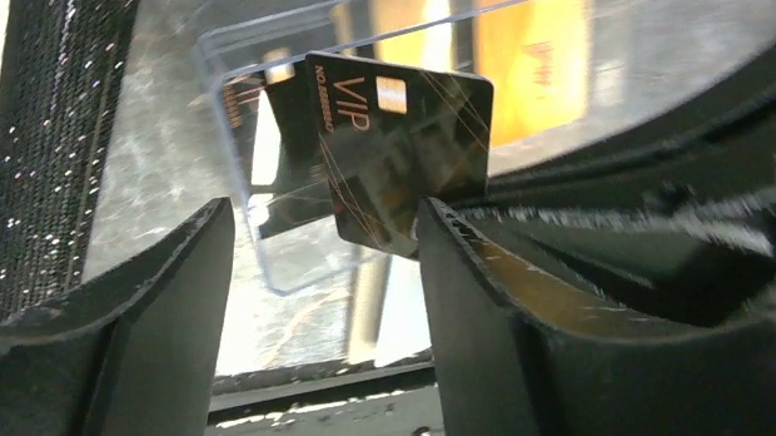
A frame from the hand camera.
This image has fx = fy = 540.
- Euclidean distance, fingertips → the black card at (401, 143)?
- ~3.5 centimeters
